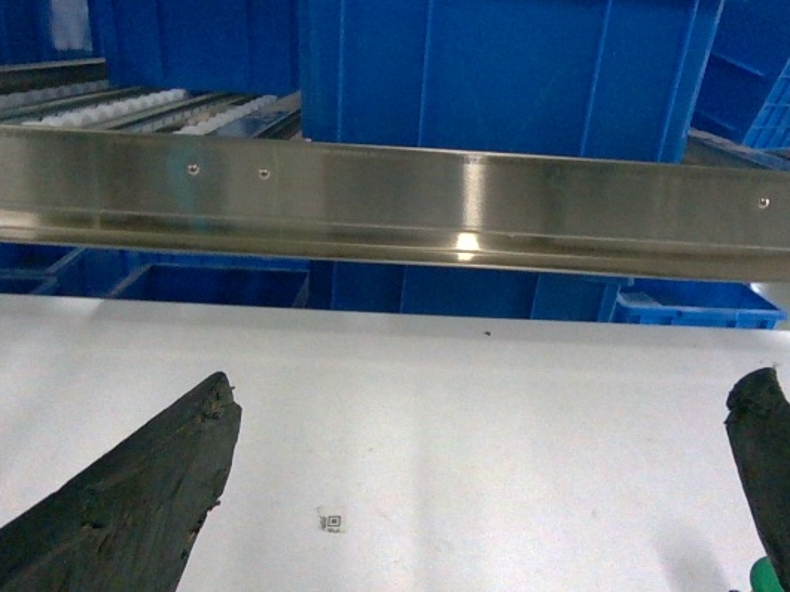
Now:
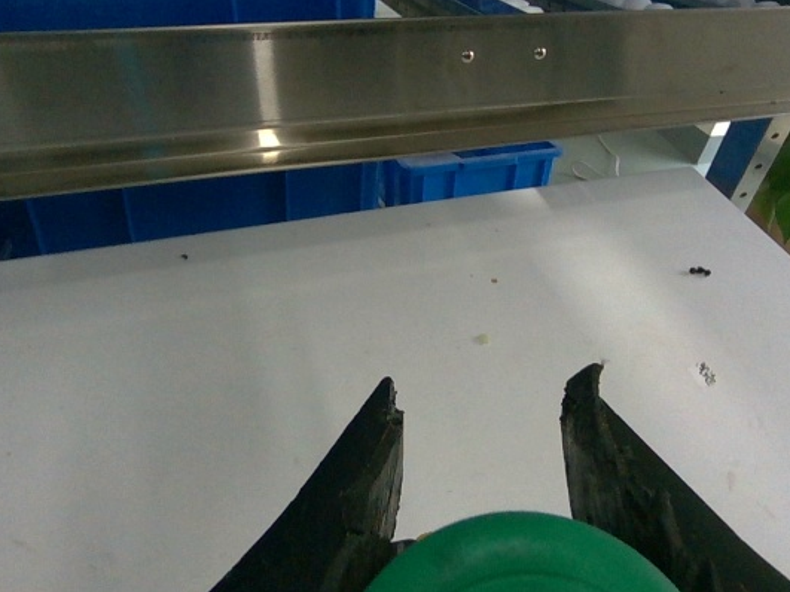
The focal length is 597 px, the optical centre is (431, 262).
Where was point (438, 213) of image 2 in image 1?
[702, 337]
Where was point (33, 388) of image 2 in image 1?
[383, 407]
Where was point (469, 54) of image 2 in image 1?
[765, 201]
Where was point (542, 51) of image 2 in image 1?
out of view
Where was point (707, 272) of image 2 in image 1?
out of view
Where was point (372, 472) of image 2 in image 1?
on the gripper
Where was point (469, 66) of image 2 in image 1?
[763, 211]
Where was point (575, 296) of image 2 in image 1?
out of view
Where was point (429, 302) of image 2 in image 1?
[700, 410]
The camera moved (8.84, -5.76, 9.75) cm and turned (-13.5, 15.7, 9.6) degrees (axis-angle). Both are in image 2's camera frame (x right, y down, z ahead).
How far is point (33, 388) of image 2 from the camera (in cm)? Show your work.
In image 1: (383, 407)
Lens distortion: small
With the camera's turn undone = (383, 407) rotated by (13.5, -15.7, -9.6) degrees = (229, 288)
Disparity in x = 229 − 33 = 196 px
Pixels from centre = 229 − 431 = -202 px
Depth = (focal length × move right − pixels from centre × move ahead) ÷ disparity = (597 × 8.84 − (-202) × 9.75) ÷ 196 = (5277.48 − (-1969.5)) ÷ 196 = 7246.98 ÷ 196 = 37.0 cm
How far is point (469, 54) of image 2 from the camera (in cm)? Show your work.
In image 1: (765, 201)
Lens distortion: small
With the camera's turn undone = (765, 201) rotated by (13.5, -15.7, -9.6) degrees = (563, 26)
Disparity in x = 563 − 469 = 94 px
Pixels from centre = 563 − 431 = 132 px
Depth = (focal length × move right − pixels from centre × move ahead) ÷ disparity = (597 × 8.84 − 132 × 9.75) ÷ 94 = (5277.48 − 1287) ÷ 94 = 3990.48 ÷ 94 = 42.5 cm
